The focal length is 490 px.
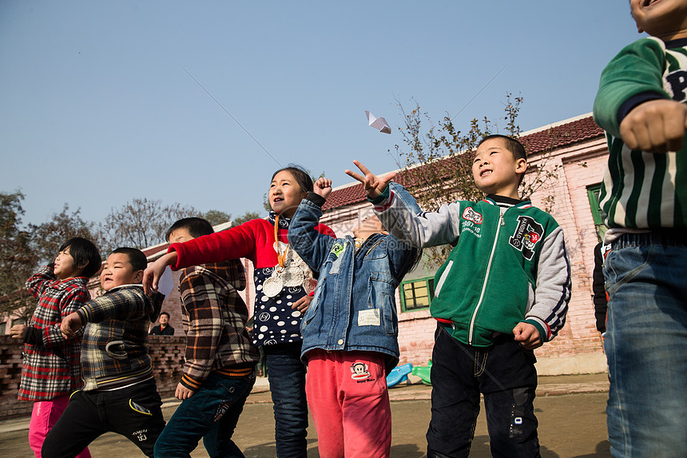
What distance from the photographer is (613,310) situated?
1380 millimetres

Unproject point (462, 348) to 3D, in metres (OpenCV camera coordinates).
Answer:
(0.54, 0.54, 2.22)

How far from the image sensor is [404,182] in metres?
11.2

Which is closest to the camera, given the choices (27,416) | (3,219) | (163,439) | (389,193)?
(389,193)

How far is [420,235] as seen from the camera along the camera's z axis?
2.15 metres

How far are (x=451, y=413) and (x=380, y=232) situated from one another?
106 centimetres

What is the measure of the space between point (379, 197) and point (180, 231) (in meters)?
2.01

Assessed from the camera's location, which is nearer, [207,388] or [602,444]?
[207,388]

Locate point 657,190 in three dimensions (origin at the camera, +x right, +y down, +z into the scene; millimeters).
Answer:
(838, -103, 1315)

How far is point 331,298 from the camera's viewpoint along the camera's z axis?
2535 mm

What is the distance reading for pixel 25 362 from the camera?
148 inches

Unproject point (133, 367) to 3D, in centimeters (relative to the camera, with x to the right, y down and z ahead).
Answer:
(-134, 89, 315)

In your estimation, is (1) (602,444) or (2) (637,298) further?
(1) (602,444)

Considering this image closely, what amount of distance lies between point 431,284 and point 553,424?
7985 millimetres

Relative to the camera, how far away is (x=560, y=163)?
11305mm

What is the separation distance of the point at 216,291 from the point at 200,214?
32.5 metres

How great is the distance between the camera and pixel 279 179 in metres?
3.23

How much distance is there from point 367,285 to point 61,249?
313 centimetres

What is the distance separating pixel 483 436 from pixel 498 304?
2.66 metres

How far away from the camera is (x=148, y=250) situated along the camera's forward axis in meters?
24.9

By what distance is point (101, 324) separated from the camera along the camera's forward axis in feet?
10.6

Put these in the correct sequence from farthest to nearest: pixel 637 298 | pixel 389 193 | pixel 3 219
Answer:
pixel 3 219
pixel 389 193
pixel 637 298

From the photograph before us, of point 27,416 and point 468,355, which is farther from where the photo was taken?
point 27,416
